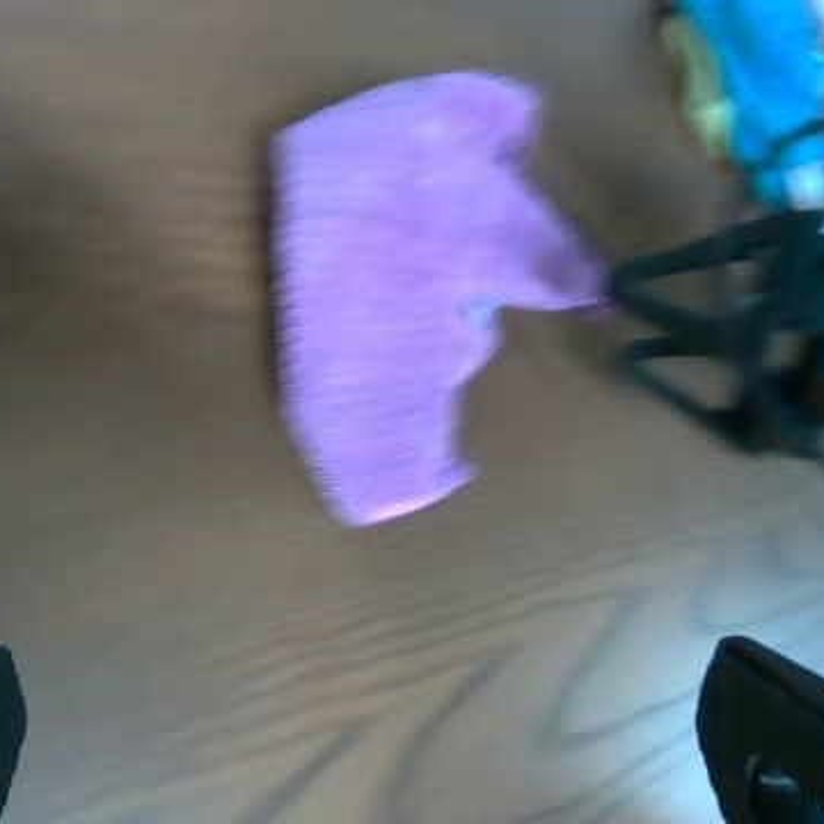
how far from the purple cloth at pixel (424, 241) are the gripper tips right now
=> 28.1 cm.
